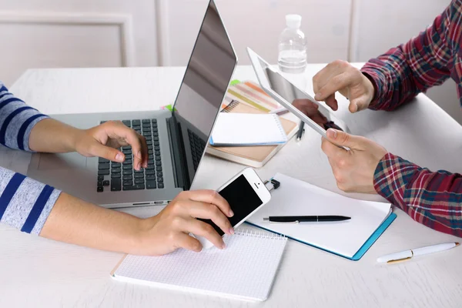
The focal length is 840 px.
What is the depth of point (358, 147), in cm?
116.3
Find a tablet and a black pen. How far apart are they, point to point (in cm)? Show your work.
Tablet: pixel (293, 95), depth ~ 124.0 cm
Black pen: pixel (306, 219), depth ~ 111.2 cm
Gap across the image ~ 17.3 cm
Depth gap = 124.0 - 111.2 = 12.8 cm
Distance = sqrt(gap across the image**2 + depth gap**2) = sqrt(17.3**2 + 12.8**2) = 21.5 cm
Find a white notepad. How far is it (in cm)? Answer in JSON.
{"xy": [212, 268], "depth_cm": 102.8}
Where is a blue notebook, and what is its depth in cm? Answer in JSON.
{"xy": [324, 232], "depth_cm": 109.4}
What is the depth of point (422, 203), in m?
1.106
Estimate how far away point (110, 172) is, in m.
1.215
